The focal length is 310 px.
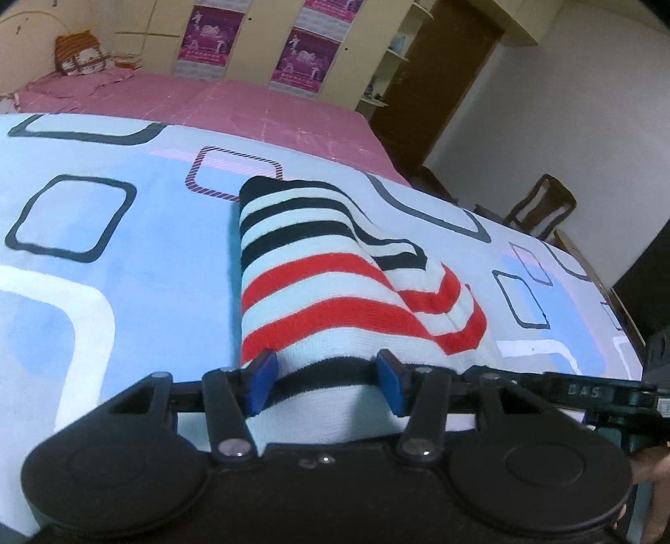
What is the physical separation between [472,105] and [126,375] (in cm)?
339.4

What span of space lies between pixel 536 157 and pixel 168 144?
2.580m

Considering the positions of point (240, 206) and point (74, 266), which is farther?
point (240, 206)

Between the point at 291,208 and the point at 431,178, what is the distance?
3.173 metres

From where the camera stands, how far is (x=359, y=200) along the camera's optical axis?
0.380 meters

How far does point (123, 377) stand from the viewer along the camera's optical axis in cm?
13.0

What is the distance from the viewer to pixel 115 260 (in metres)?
0.172

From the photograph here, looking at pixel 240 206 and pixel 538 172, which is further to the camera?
pixel 538 172

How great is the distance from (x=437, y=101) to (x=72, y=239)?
3.200 m

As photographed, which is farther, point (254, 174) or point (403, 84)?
point (403, 84)

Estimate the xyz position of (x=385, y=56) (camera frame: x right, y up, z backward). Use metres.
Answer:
(0.439, 1.935, -2.075)

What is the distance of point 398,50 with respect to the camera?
2056mm

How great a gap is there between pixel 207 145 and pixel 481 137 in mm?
2882

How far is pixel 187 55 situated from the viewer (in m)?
1.545

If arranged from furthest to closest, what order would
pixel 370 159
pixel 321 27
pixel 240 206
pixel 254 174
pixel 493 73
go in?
pixel 493 73 > pixel 321 27 > pixel 370 159 > pixel 254 174 > pixel 240 206

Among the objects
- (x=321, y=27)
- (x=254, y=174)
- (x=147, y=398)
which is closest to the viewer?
(x=147, y=398)

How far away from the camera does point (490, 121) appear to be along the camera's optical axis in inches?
92.36

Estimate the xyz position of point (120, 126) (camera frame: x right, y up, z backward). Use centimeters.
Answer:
(-27.1, 20.2, -28.6)

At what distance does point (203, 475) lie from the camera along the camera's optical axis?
49 millimetres

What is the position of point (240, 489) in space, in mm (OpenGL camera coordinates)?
(-17, -38, -47)

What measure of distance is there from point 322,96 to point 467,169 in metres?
1.503

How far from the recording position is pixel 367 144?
135.4 cm

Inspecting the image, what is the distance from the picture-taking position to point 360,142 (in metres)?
1.333
